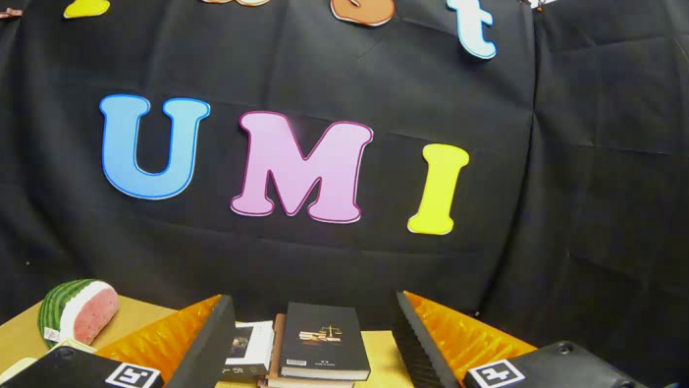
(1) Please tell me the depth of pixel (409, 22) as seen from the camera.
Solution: 84.8 cm
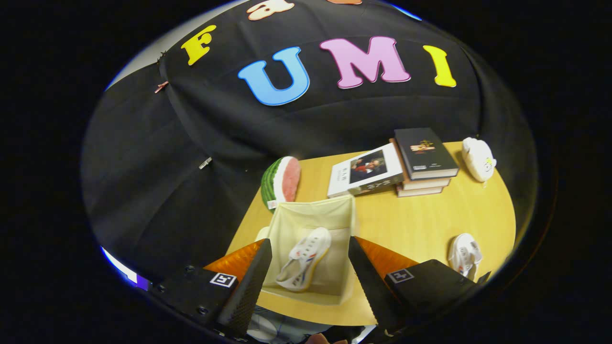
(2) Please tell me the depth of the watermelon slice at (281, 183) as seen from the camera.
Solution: 56.2 cm
